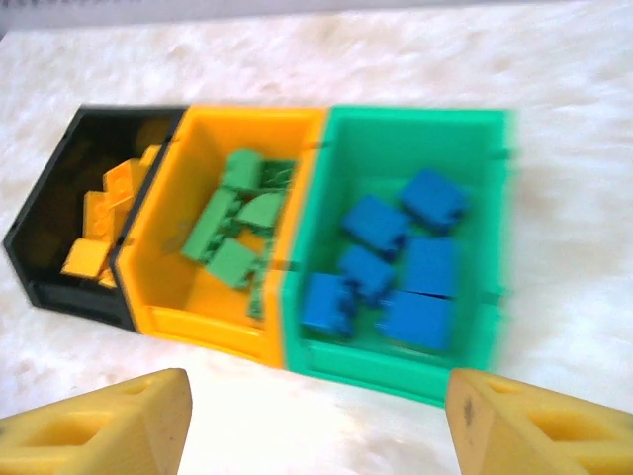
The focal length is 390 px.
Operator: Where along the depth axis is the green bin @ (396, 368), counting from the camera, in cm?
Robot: About 22.9 cm
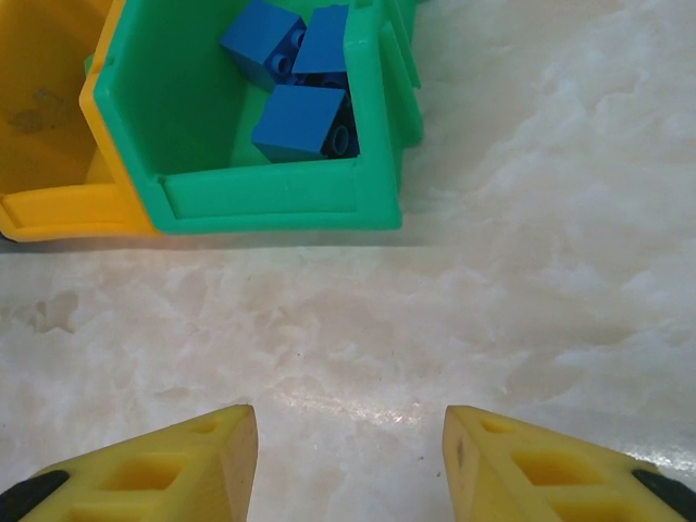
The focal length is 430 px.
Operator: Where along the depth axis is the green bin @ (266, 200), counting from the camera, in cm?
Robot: About 17.7 cm
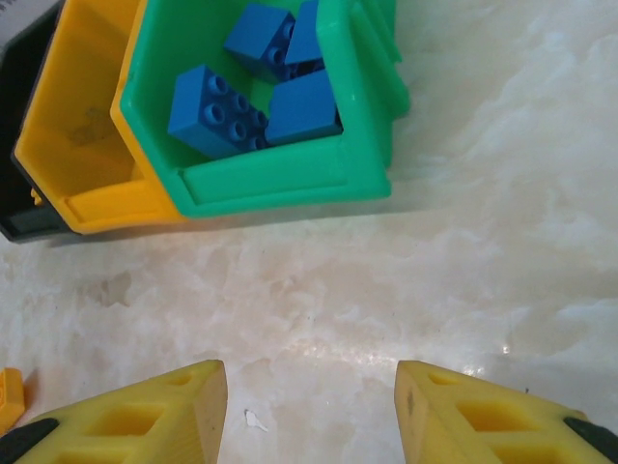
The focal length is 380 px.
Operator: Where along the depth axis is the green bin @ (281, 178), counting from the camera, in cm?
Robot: About 17.1 cm
